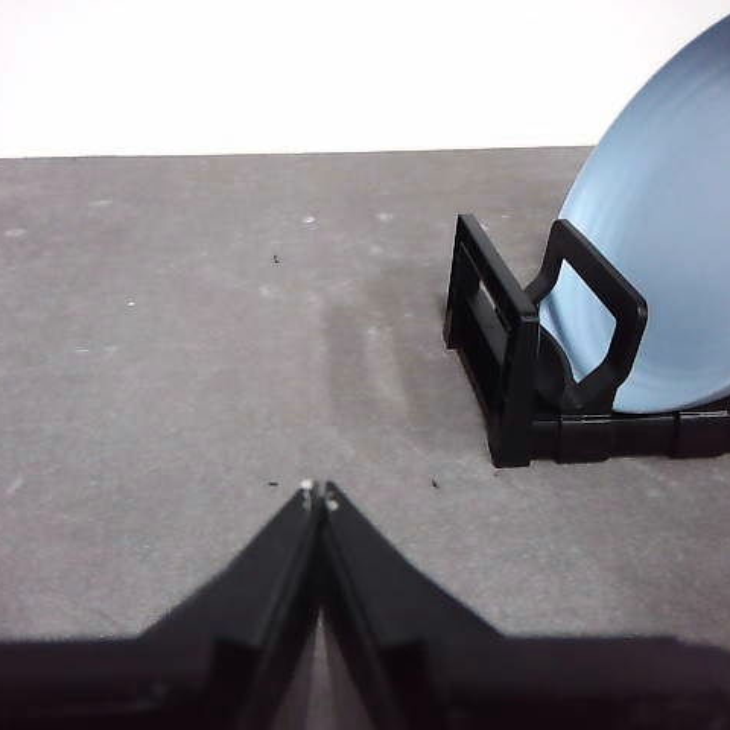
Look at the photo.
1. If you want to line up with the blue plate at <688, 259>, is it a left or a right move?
That's right.
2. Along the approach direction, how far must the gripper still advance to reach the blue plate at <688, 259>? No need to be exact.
Approx. 23 centimetres.
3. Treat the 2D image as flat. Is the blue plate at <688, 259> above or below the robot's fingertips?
The blue plate at <688, 259> appears above the robot's fingertips in the 2D image.
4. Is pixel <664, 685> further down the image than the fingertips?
Yes.
